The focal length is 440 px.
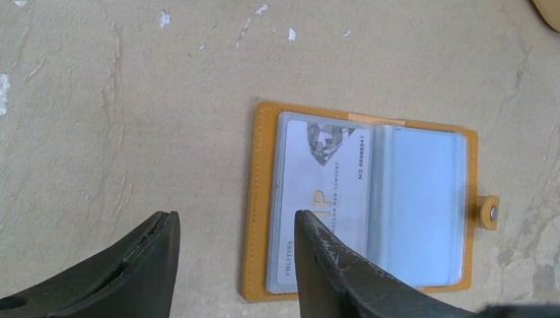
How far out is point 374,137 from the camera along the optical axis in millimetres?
254

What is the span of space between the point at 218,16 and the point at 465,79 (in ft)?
0.580

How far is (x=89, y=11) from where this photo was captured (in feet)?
0.645

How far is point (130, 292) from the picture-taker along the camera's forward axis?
0.290 ft

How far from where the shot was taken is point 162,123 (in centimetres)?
21.1

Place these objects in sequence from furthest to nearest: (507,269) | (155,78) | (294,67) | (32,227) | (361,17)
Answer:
(507,269), (361,17), (294,67), (155,78), (32,227)

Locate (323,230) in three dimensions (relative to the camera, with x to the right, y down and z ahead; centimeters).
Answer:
(1.2, 2.0, 12.3)

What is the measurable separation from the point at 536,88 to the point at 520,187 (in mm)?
76

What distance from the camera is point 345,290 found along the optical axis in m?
0.082

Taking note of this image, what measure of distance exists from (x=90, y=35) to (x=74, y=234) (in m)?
0.092

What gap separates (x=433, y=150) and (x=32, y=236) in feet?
0.732

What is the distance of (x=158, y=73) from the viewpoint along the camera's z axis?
0.210 meters

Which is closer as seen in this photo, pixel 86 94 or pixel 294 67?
pixel 86 94

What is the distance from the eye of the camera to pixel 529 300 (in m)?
0.324

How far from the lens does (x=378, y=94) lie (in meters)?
0.268

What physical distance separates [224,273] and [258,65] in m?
0.111

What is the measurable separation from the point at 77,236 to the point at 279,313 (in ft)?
0.367

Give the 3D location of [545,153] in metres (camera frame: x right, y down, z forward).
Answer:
(0.199, -0.004, 0.336)

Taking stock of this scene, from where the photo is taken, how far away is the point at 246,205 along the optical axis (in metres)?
0.229

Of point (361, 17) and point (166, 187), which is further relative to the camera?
point (361, 17)

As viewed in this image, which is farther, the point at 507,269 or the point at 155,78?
the point at 507,269

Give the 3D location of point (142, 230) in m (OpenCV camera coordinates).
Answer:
(-0.038, 0.019, 0.118)

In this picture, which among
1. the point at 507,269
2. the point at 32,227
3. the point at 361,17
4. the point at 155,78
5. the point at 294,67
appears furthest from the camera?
the point at 507,269
